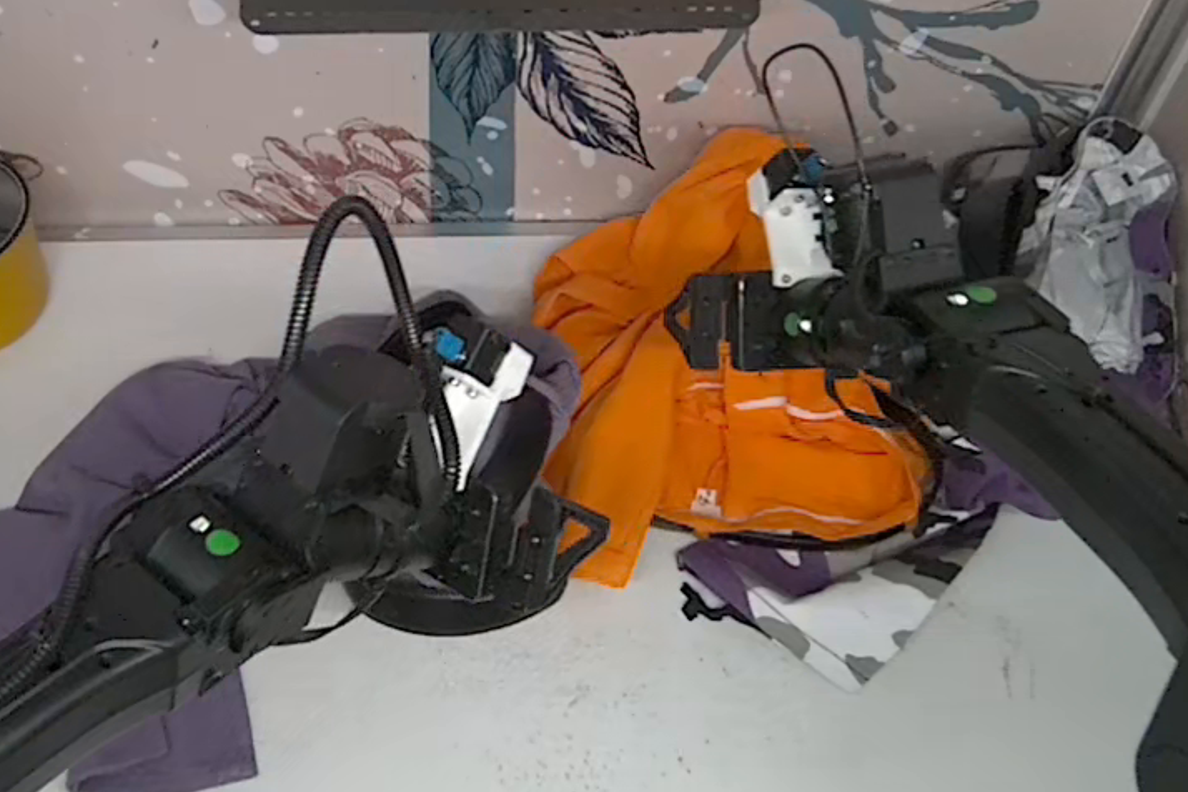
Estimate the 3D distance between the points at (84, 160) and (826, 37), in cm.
73.0
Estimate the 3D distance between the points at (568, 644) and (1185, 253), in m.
0.654
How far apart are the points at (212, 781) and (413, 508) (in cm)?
34.8
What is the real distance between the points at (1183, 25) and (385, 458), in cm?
89.0
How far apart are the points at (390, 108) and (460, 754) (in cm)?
60.2
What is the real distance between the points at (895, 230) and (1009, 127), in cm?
61.0
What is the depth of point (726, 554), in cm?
98.9
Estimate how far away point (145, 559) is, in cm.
54.7
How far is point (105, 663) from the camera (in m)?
0.505
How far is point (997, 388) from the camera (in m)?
0.602
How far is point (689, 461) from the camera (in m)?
1.044
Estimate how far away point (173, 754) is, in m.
0.879
